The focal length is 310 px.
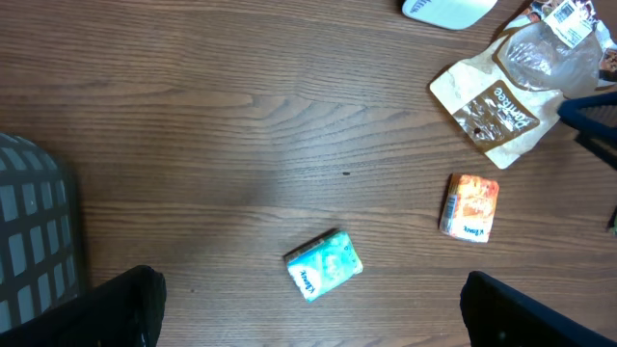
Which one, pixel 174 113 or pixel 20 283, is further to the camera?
pixel 174 113

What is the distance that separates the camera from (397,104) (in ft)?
1.235

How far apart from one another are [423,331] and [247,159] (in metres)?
0.311

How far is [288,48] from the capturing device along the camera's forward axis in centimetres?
35.0

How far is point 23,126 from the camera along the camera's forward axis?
309 millimetres

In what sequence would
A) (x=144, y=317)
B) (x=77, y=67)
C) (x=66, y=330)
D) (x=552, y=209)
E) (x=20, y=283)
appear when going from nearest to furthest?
1. (x=66, y=330)
2. (x=144, y=317)
3. (x=20, y=283)
4. (x=77, y=67)
5. (x=552, y=209)

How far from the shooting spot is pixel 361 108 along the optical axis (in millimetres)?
369

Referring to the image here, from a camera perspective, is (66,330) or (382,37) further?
(382,37)

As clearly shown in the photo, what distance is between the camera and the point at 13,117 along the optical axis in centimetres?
30.6

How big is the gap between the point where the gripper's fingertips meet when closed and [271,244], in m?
0.271

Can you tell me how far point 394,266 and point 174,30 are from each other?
0.369m

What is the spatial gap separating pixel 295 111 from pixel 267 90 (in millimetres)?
39

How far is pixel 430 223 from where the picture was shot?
0.393m

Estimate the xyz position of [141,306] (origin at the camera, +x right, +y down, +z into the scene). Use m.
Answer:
(-0.047, 0.037, 0.087)

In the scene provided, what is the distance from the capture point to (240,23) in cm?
33.9

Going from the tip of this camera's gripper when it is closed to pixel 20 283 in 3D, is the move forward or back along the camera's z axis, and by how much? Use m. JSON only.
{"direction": "forward", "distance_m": 0.112}

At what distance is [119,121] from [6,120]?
0.102 m

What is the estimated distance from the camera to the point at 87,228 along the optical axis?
32.4cm

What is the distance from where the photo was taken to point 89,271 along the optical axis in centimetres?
32.7

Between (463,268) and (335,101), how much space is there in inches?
10.68

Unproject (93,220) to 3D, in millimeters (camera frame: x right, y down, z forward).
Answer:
(-228, 48, 325)

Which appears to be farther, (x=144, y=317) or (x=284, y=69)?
(x=284, y=69)

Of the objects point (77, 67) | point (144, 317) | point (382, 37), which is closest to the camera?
point (144, 317)

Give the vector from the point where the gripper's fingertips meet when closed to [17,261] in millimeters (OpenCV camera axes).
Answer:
(-194, 24, 111)

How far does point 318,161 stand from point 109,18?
0.863 feet

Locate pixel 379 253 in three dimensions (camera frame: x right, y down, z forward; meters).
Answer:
(0.084, 0.097, 0.383)

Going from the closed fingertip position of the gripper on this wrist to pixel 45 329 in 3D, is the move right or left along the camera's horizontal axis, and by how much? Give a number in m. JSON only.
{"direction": "left", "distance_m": 0.049}
